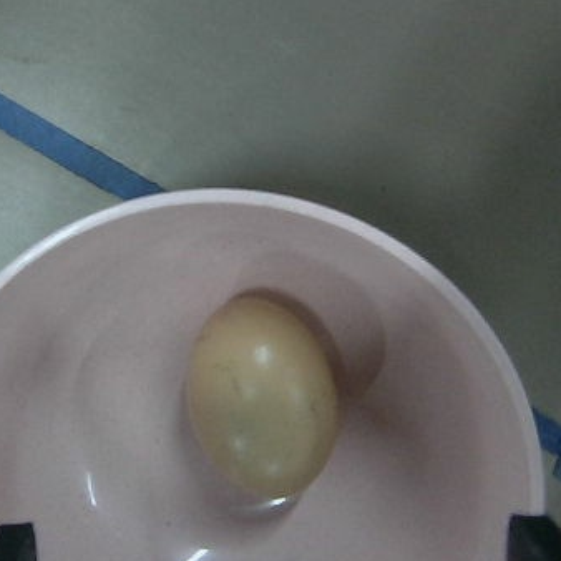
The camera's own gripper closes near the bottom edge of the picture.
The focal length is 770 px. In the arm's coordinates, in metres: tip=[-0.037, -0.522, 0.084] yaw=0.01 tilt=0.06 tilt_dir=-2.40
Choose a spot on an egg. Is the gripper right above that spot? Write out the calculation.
Egg: at (263, 402)
Going straight down, the gripper lands at: (260, 451)
Offset right in the picture ≈ 0.001 m
Offset up in the picture ≈ 0.013 m
Picture right, in the arm's axes = (cos(yaw), sin(yaw)) = (cos(0.01), sin(0.01)) = (1.000, 0.010)
Picture up, in the arm's axes = (-sin(yaw), cos(yaw)) = (-0.010, 1.000)
Move = offset right * picture right + offset up * picture up = 0.001 * (1.000, 0.010) + 0.013 * (-0.010, 1.000) = (0.001, 0.013) m
Target = tip + move = (-0.037, -0.522) + (0.001, 0.013) = (-0.036, -0.509) m
Distance to move = sqrt(0.001^2 + 0.013^2) = 0.013 m
Lined up (within 0.02 m)? 0.013 < 0.02, so yes
